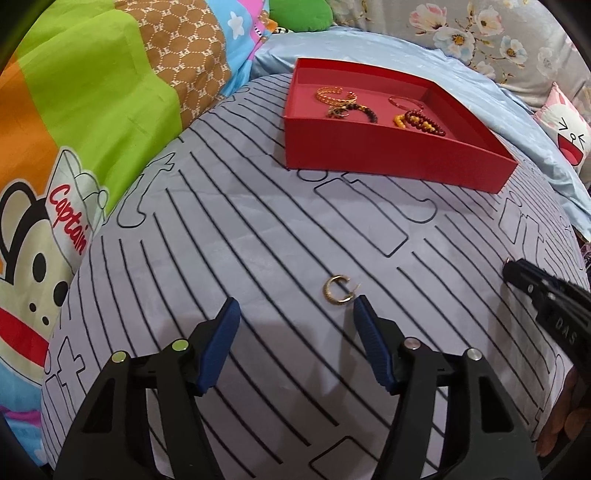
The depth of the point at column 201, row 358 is 6.8 centimeters.
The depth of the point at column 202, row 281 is 13.0 centimeters.
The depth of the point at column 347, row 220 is 15.7 centimeters.
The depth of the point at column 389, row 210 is 16.2 centimeters.
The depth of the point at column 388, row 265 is 13.8 centimeters.
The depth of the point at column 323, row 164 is 17.8 centimeters.
